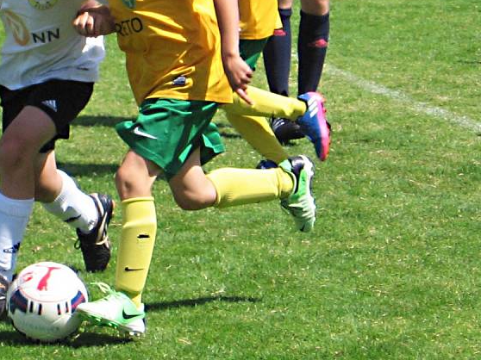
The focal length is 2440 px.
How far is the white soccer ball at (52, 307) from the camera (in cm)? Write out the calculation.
Endpoints: (6, 300), (88, 300)
Physical size ≈ 22.9 cm
Apparent size = 88 − 6 = 82 px
Depth = focal length × physical size ÷ apparent size = 2440 × 22.9 ÷ 82 = 681.4 cm
